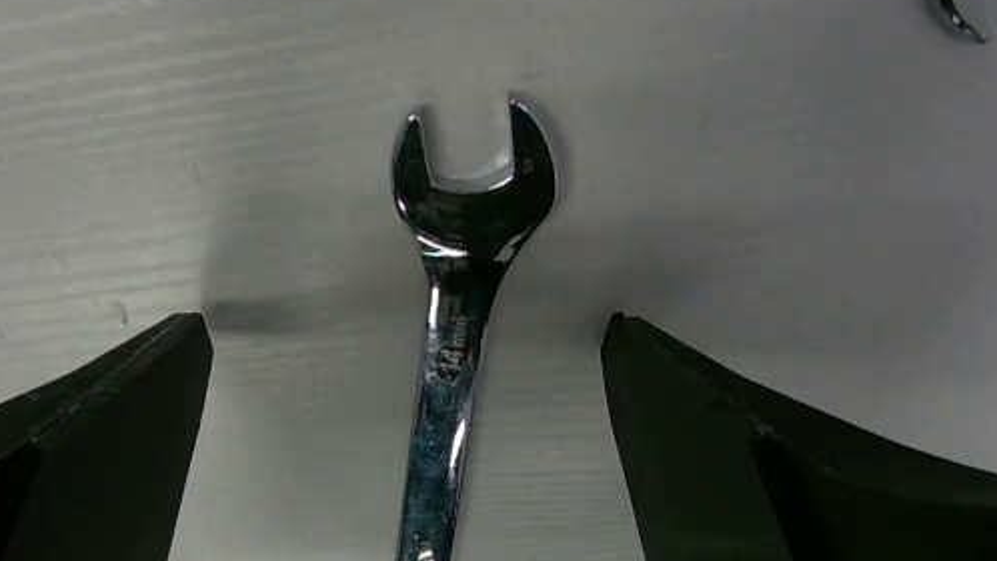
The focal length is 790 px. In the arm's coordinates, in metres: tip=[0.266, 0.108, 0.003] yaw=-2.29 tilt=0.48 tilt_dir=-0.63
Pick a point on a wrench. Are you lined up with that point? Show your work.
Wrench: pixel (469, 235)
Going straight down, the gripper lands at: (402, 326)
Offset right in the image ≈ 0.013 m
Offset up in the image ≈ 0.019 m
Image right, in the arm's axes = (cos(yaw), sin(yaw)) = (cos(-2.29), sin(-2.29)) = (-0.659, -0.752)
Image up, in the arm's axes = (-sin(yaw), cos(yaw)) = (0.752, -0.659)
Move = offset right × image right + offset up × image up = 0.013 × (-0.659, -0.752) + 0.019 × (0.752, -0.659) = (0.006, -0.022) m
Target = tip + move = (0.266, 0.108) + (0.006, -0.022) = (0.272, 0.086) m
Distance to move = √(0.006² + (-0.022)²) = 0.023 m
Lined up (within 0.02 m)? 0.023 ≥ 0.02, so no
